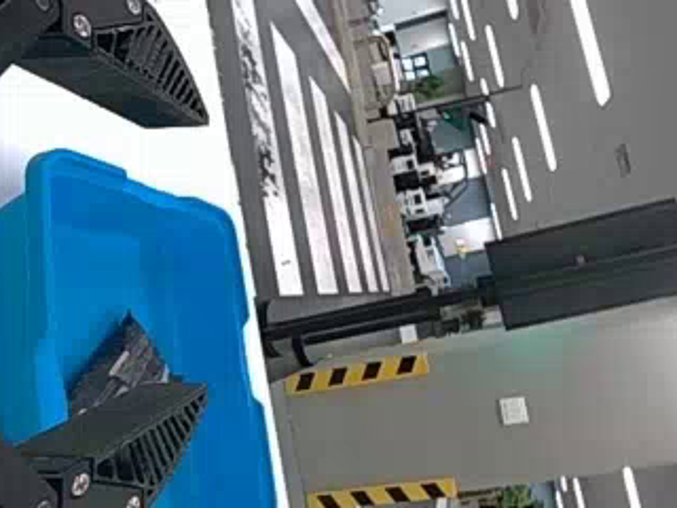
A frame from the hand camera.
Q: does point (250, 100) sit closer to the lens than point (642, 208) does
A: No.
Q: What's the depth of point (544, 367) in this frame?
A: About 2.21 meters.
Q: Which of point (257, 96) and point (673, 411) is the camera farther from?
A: Point (257, 96).
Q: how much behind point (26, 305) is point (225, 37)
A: About 2.47 meters.
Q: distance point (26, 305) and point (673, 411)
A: About 2.59 meters.
